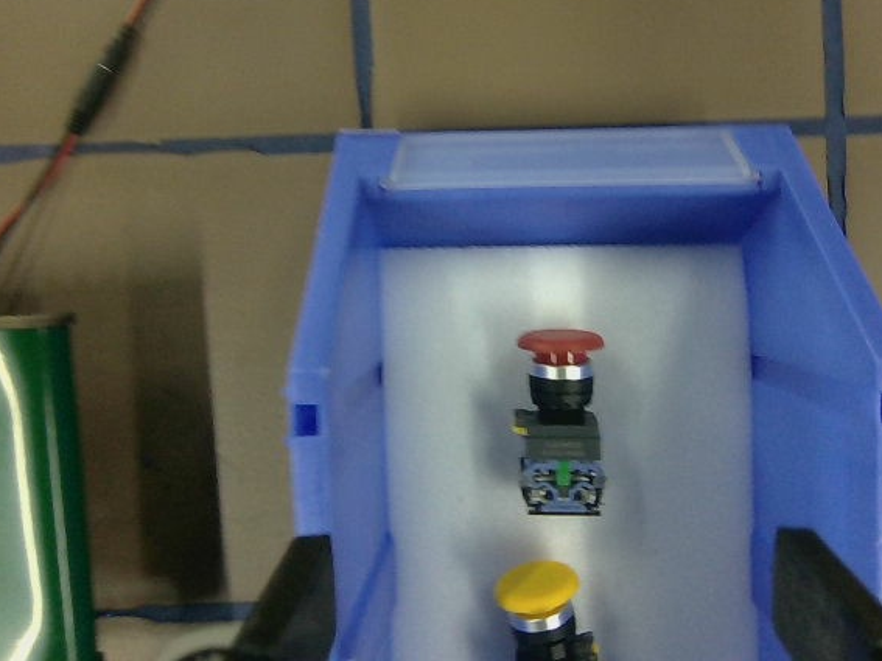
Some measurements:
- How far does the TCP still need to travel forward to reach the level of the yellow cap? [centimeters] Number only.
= 14.8
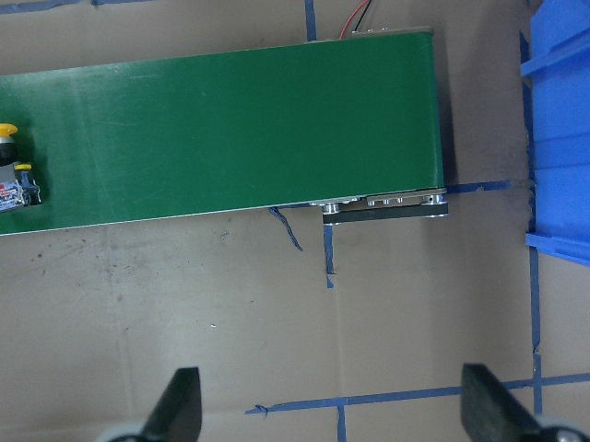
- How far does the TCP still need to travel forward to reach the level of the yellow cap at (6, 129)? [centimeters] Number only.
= 25.5
